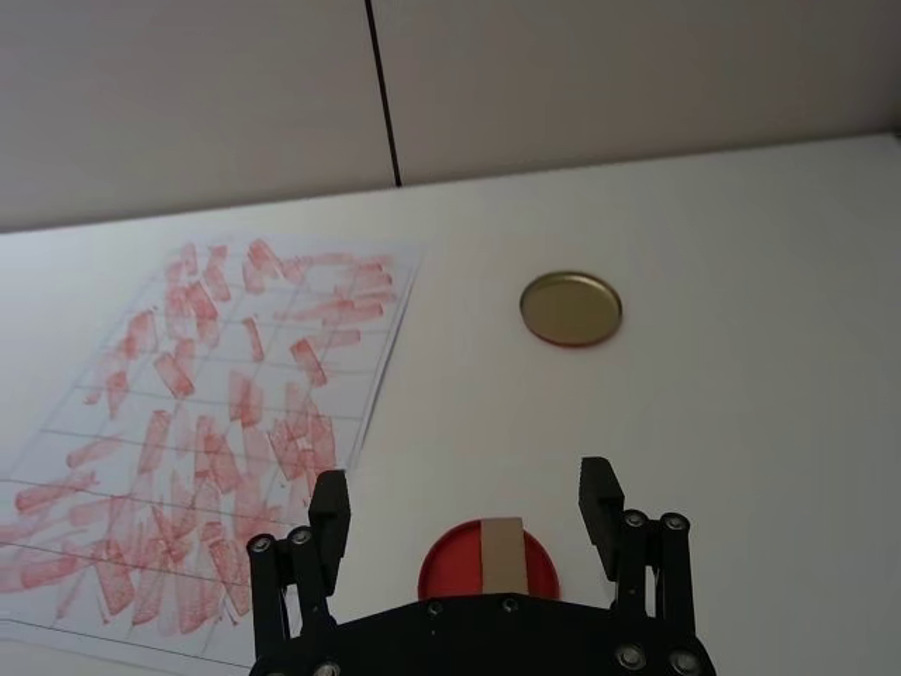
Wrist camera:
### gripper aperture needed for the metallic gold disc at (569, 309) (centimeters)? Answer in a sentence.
Side to side, the width of the metallic gold disc at (569, 309) is about 6.4cm.

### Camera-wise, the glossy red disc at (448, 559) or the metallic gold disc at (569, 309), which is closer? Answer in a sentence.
When the glossy red disc at (448, 559) and the metallic gold disc at (569, 309) are compared by distance to the camera, the closer is the glossy red disc.

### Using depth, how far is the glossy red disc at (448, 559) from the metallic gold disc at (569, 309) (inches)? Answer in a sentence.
The glossy red disc at (448, 559) and the metallic gold disc at (569, 309) are 6.8in apart.

